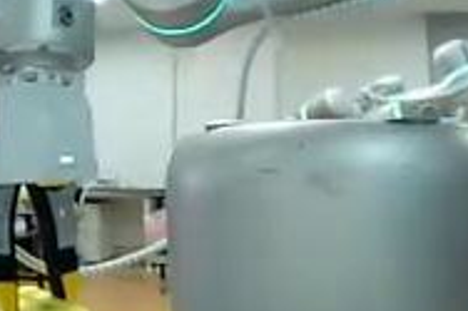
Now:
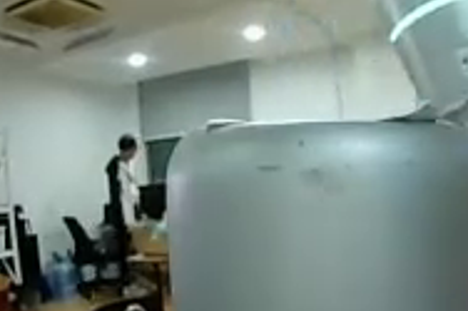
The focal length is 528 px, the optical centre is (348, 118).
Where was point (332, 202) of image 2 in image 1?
moved
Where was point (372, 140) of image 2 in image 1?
moved
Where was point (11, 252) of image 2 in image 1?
out of view
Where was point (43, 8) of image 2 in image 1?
out of view
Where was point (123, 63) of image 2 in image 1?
out of view
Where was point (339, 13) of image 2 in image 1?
out of view
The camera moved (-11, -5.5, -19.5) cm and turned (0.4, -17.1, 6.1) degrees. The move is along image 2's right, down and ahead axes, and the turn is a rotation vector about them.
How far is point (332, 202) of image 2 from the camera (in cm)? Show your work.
In image 1: it moved, so can't triangulate
Estimated depth ≈ 6.8 cm
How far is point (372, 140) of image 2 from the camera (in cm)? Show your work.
In image 1: it moved, so can't triangulate
Estimated depth ≈ 7.0 cm
